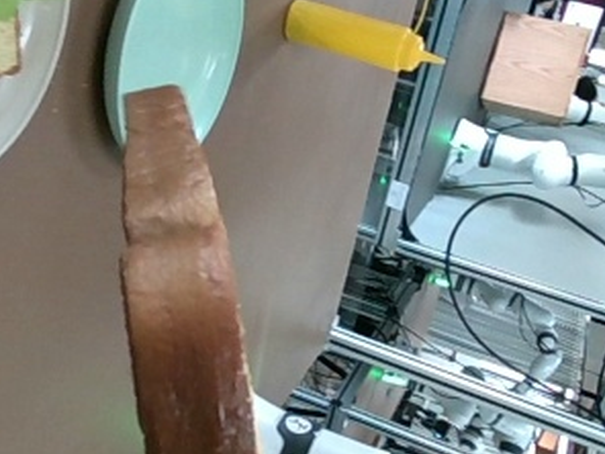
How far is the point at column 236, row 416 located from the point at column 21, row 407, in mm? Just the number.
542
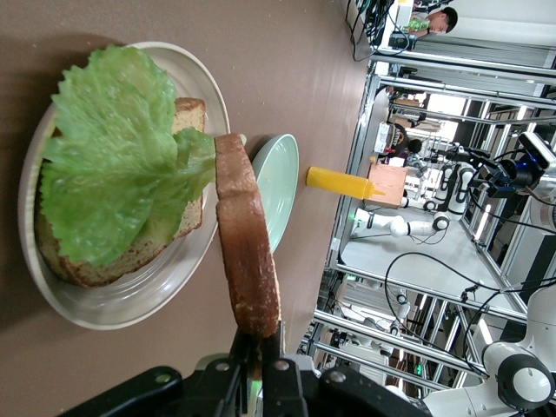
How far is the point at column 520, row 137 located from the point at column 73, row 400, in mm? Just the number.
990
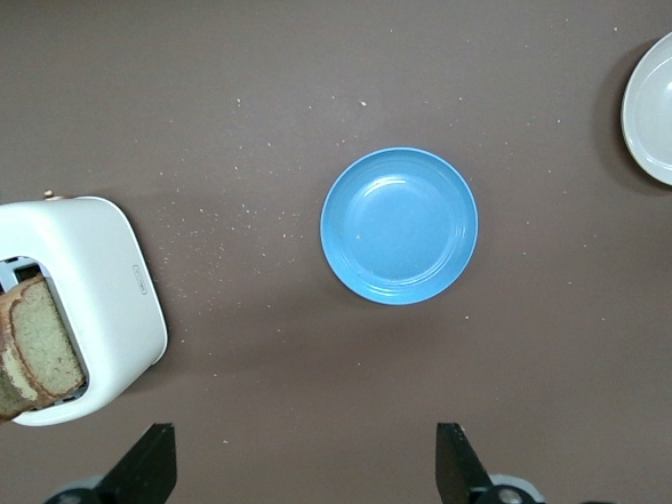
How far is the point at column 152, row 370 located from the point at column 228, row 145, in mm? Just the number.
319
